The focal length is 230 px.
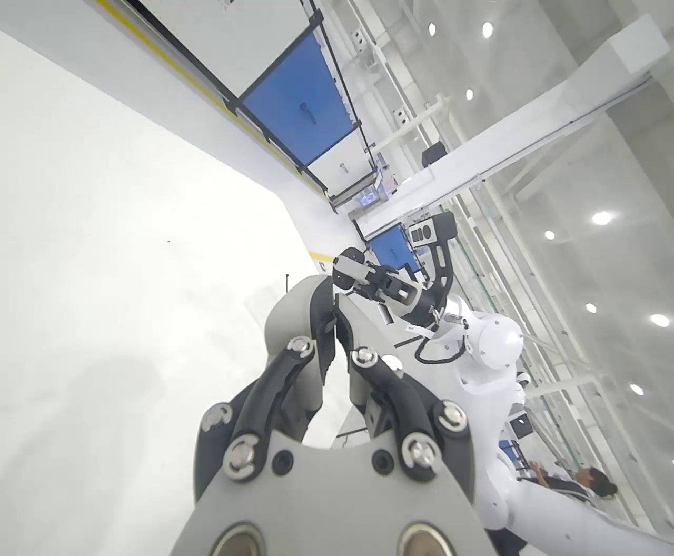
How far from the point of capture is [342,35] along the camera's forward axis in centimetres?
335.2

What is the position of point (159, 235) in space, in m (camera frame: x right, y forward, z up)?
(-0.199, 0.277, 0.054)

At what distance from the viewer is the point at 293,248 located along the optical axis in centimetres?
58.7

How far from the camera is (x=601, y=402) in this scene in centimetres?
360.7

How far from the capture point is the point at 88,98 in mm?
265

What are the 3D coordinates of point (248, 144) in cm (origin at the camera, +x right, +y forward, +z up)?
(-55.2, 161.5, 94.2)

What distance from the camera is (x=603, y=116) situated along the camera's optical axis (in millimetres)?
2468

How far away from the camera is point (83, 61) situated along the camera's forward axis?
0.794 m

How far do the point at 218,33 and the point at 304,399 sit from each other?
179.4 cm

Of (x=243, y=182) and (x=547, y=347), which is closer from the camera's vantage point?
(x=243, y=182)

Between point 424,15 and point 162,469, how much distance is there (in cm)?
541.2

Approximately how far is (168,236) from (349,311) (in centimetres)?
27.6

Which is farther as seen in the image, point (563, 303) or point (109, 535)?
point (563, 303)

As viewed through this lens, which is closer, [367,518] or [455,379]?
[367,518]

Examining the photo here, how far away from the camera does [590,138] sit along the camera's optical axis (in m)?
2.643

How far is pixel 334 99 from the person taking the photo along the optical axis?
68.14 inches

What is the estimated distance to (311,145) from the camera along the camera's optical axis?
203.1cm

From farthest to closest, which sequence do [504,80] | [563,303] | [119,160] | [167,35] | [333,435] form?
[563,303] → [504,80] → [167,35] → [333,435] → [119,160]

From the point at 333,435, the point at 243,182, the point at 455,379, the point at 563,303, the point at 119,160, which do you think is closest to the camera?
the point at 119,160

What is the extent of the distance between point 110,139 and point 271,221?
313mm

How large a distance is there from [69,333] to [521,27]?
14.650ft

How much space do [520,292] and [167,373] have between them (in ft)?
16.862

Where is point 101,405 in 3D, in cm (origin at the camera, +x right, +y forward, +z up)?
(-16.8, 17.4, -9.1)
